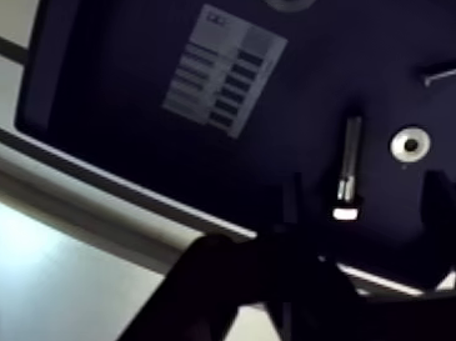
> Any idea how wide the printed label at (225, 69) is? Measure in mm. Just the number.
35
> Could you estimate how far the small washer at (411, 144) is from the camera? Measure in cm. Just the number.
20.7
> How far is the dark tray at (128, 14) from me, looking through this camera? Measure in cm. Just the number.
18.1
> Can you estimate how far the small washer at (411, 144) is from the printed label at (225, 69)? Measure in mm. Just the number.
87
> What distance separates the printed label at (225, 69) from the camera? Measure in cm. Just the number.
19.2
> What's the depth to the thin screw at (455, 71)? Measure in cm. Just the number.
18.6
